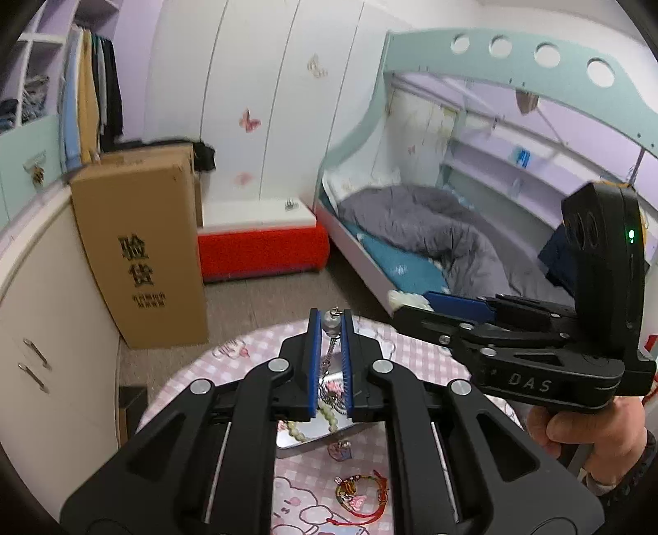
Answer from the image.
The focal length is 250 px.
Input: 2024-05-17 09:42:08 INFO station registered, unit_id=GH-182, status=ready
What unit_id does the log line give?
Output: GH-182
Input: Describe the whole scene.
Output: A hand holds a black gripper over a round table with a pink checked cloth, where some beaded jewellery and a red cord bracelet lie. Behind it is a bedroom with an unmade bed in a pale green frame, a tall cardboard box and a red padded bench against a white wall. Clothes hang in an open wardrobe on the left.
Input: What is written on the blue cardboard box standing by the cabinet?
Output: The box is brown, not blue; it has dark Chinese characters on it.
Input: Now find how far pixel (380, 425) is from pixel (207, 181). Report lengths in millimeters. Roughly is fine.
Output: about 1473 mm
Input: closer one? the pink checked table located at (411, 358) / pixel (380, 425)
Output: pixel (380, 425)
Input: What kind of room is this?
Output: A bedroom
